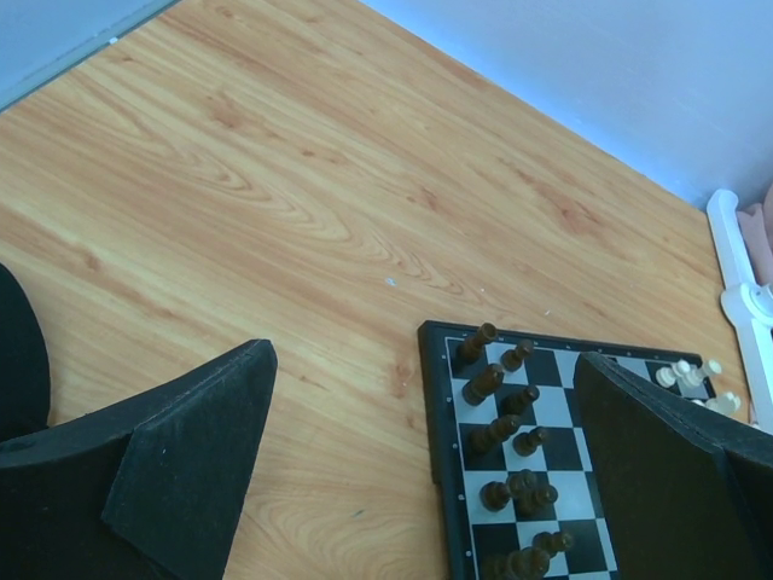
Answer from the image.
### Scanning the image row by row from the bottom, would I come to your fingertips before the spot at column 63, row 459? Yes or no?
No.

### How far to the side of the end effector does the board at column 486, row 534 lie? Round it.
My estimate is 4 centimetres to the right.

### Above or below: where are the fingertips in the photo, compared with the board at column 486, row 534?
The fingertips appear above the board at column 486, row 534 in the photo.

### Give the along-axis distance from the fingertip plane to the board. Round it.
The board: 1 centimetre.

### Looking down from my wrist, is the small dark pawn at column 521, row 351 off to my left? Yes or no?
no

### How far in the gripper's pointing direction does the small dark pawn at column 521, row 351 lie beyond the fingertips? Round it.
I'd say 13 centimetres.

